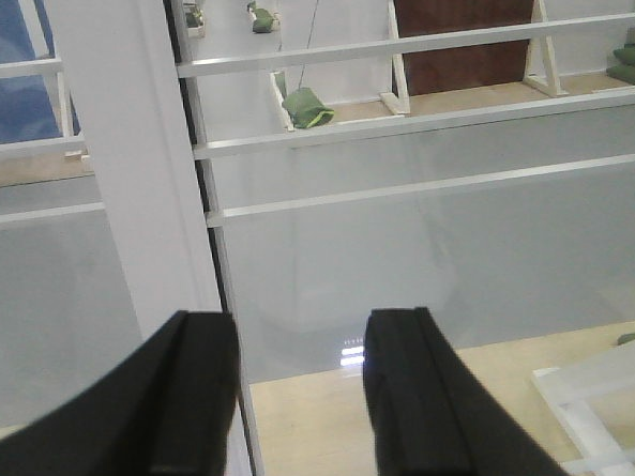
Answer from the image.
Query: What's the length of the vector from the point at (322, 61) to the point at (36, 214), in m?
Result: 0.279
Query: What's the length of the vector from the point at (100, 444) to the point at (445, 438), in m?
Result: 0.046
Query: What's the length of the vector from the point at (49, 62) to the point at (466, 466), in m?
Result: 0.413
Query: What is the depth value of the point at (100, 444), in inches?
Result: 2.7
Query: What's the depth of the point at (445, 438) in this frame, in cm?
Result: 7.7
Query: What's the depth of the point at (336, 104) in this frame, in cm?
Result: 42.1
